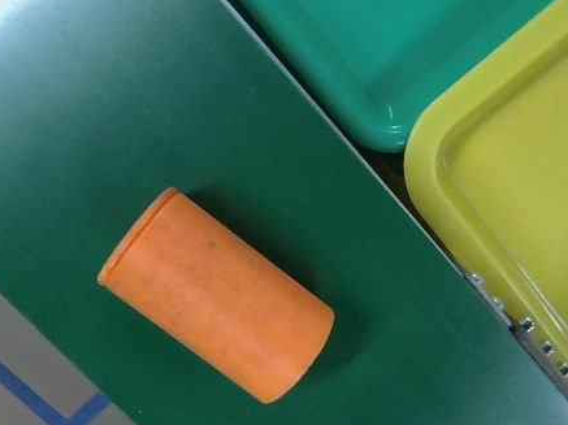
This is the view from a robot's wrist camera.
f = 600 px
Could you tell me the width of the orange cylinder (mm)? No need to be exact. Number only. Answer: 44
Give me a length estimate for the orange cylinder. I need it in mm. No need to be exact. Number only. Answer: 82
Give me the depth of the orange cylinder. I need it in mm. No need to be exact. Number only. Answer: 217
